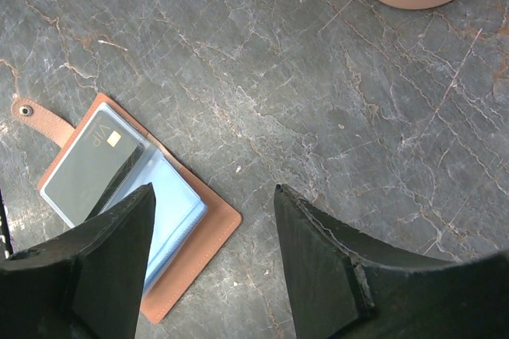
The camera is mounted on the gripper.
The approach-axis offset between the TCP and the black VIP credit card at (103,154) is 8.5 centimetres.
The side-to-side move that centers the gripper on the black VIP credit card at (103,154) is 8.8 centimetres to the left.
